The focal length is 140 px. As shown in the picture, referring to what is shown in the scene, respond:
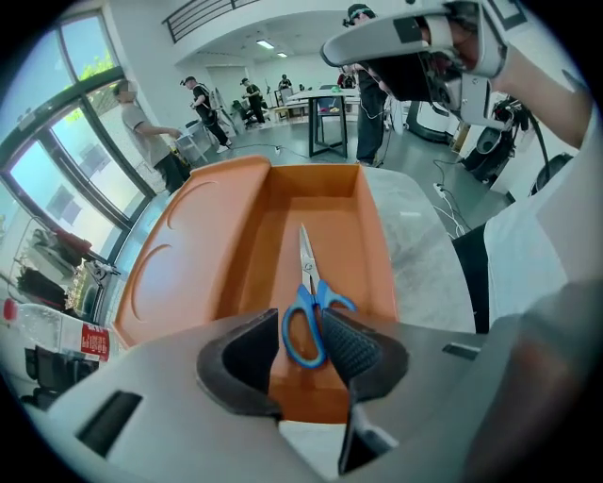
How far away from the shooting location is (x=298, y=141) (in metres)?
2.07

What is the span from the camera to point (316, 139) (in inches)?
70.72

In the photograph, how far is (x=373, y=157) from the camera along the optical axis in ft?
4.09

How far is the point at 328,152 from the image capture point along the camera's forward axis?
5.572 feet

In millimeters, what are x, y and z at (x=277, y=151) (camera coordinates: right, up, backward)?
(-360, 1354, -1927)

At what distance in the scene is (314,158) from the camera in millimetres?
1662

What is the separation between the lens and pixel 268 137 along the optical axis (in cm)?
243.9

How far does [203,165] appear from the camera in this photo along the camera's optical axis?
221.6 centimetres

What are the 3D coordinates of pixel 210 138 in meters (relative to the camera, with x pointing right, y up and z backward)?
(-2.238, 2.538, -2.701)

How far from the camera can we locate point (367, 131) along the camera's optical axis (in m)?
1.05

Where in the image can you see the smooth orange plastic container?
[283, 211]
